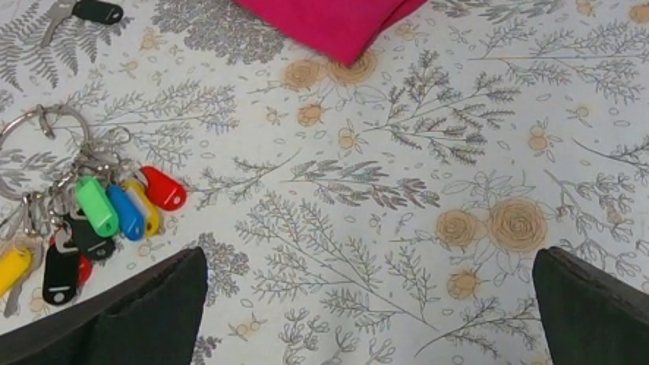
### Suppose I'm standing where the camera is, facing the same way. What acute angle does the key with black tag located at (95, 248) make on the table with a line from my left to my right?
44 degrees

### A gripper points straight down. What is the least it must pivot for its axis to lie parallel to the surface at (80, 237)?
84 degrees

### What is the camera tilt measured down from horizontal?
63 degrees

